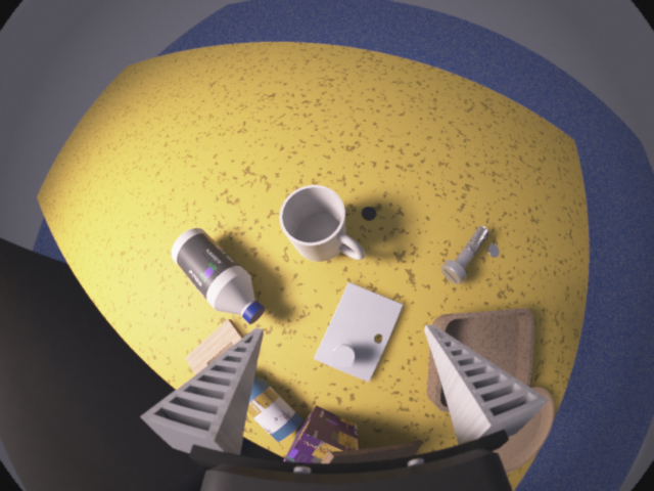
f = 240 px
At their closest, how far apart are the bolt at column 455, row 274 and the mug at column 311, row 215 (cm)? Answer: roughly 11.1 centimetres
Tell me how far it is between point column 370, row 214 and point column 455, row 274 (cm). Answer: roughly 15.0 centimetres
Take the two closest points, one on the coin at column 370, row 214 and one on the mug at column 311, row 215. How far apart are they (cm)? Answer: roughly 3.1 centimetres
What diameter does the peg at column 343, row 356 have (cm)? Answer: roughly 2.7 centimetres
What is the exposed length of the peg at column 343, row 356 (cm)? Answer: roughly 2.9 centimetres
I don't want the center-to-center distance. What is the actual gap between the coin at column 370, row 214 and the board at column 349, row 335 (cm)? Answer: roughly 9.6 centimetres
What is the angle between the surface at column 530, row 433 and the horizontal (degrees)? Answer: roughly 1 deg
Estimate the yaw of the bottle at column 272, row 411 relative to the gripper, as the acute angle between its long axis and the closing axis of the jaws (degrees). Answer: roughly 46 deg
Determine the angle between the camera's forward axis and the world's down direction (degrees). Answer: roughly 18 deg
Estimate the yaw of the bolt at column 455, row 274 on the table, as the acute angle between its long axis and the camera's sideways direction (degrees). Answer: roughly 44 deg
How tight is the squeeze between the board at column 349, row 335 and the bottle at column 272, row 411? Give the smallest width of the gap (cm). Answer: roughly 7.1 centimetres
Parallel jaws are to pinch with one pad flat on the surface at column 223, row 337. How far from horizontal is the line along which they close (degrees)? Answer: roughly 90 deg
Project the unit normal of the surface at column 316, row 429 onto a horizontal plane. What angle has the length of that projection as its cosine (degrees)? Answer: roughly 0 deg
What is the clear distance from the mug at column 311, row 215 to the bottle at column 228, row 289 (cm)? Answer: roughly 7.2 centimetres
